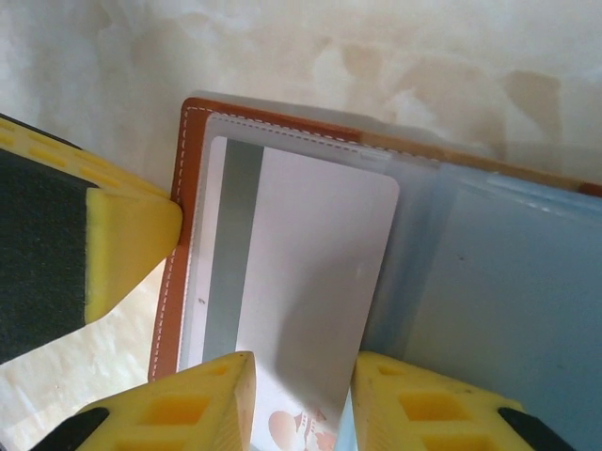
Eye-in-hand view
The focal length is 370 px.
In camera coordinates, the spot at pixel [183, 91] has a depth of 11 cm.
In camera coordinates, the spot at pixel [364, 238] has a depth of 8 cm.
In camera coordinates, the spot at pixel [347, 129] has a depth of 9 cm.
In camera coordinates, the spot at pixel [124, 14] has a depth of 12 cm.
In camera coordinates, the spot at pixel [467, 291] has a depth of 7 cm.
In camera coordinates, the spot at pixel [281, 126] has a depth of 9 cm.
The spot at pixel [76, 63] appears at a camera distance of 13 cm.
